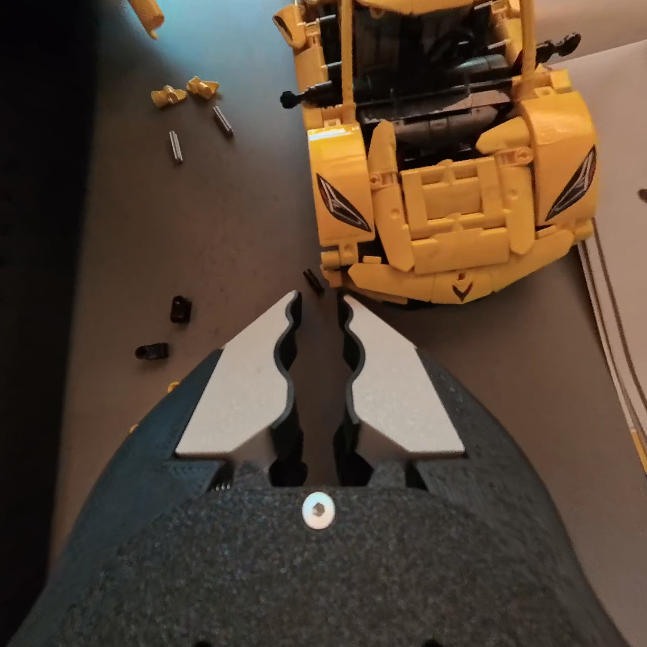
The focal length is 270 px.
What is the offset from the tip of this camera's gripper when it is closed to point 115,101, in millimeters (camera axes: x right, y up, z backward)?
(-150, 146, -44)

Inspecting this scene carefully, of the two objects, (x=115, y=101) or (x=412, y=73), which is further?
(x=115, y=101)

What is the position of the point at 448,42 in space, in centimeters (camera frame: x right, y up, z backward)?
(6.1, 13.6, -13.2)

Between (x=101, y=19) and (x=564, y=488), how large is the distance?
0.436 m

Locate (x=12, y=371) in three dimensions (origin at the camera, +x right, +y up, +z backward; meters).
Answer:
(-0.164, -0.025, -0.143)

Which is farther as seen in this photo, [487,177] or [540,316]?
[540,316]

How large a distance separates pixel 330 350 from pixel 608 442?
141 mm

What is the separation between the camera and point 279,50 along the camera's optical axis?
0.194 m

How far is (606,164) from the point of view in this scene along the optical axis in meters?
0.147

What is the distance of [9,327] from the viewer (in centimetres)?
14.7

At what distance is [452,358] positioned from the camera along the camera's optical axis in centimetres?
14.4

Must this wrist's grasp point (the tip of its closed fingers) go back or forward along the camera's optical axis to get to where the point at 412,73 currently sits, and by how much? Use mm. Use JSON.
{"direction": "back", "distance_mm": 20}

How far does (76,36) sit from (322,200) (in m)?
0.250

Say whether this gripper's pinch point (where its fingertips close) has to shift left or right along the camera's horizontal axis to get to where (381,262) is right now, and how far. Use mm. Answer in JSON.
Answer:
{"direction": "right", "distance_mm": 28}

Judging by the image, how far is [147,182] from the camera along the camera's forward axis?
181mm

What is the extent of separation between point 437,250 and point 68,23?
0.310 meters

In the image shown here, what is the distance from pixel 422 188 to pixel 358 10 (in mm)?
85

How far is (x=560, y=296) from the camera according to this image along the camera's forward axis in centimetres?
14.5

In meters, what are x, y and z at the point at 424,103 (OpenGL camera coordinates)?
(0.047, 0.102, -0.126)

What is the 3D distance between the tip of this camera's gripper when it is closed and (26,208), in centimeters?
18.4

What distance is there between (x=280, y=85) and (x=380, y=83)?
9.4cm

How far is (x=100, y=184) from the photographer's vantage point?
18.3cm

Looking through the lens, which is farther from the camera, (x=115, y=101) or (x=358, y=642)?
(x=115, y=101)

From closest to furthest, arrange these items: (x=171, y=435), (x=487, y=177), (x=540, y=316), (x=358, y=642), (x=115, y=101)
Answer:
(x=358, y=642) → (x=171, y=435) → (x=487, y=177) → (x=540, y=316) → (x=115, y=101)

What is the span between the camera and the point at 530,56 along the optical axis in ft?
0.380

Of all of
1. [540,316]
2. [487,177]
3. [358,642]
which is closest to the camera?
[358,642]

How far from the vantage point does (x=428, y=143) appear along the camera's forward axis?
0.124 metres
